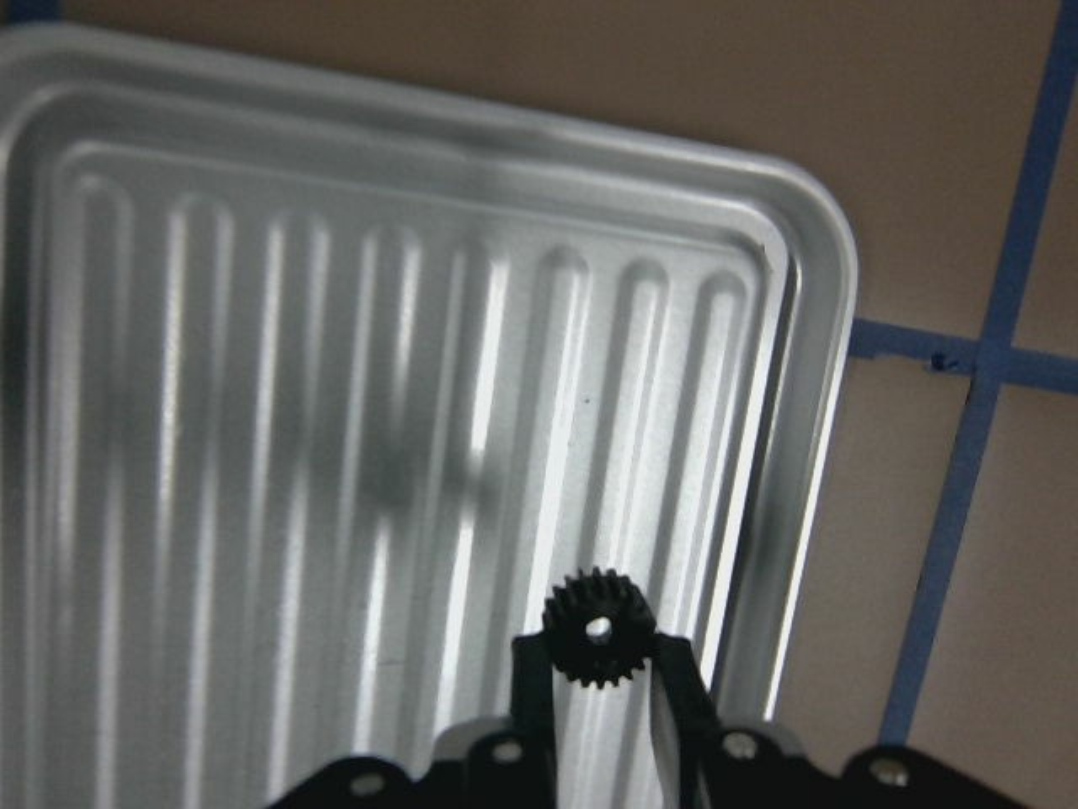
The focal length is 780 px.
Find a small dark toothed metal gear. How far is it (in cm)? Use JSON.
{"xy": [597, 619], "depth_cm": 15.6}
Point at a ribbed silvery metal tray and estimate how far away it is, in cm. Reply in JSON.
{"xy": [373, 358], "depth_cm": 18.2}
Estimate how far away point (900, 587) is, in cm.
22.3
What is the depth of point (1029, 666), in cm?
23.7
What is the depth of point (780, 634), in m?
0.206
